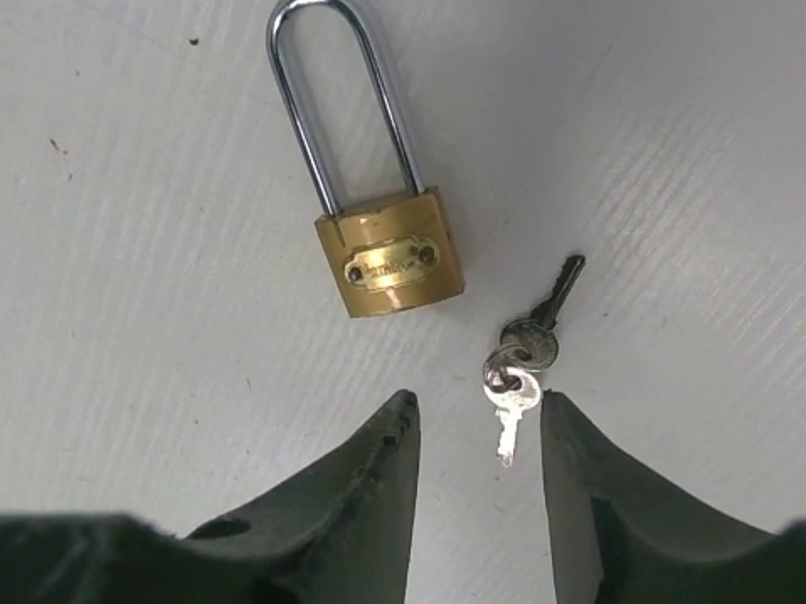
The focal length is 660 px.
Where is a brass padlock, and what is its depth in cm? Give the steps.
Position in the image: (389, 248)
Opposite edges: (308, 165), (407, 136)
Size in the image = sqrt((407 - 308)^2 + (165 - 136)^2) = 103 px
Physical size: about 2.4 cm
Depth = focal length * physical size / size in the image = 660 * 2.4 / 103 = 15.4 cm
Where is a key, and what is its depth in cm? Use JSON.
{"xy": [515, 399], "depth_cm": 18.0}
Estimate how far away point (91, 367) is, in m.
0.183
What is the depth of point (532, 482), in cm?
19.5
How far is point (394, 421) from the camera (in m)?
0.118
